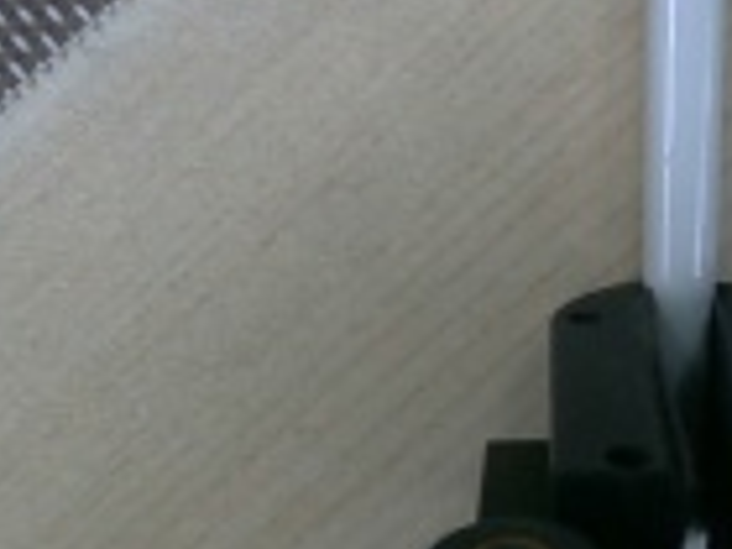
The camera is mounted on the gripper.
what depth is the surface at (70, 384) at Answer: Approx. 4.5 inches
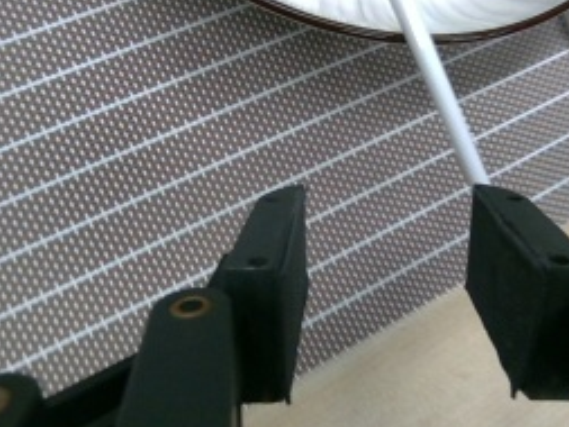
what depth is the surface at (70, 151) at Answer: Approx. 5.4 inches
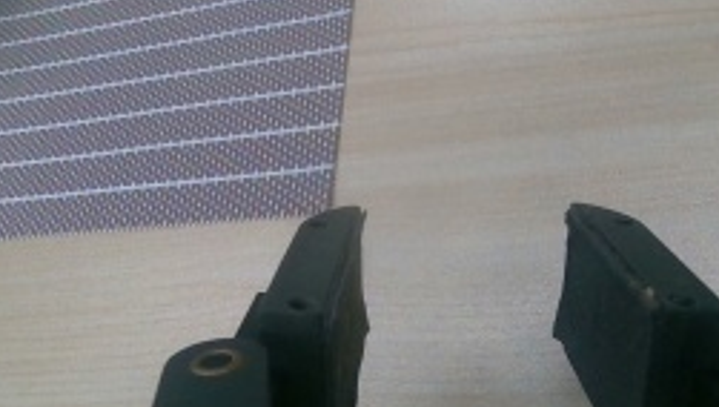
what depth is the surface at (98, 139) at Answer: Approx. 7.8 inches
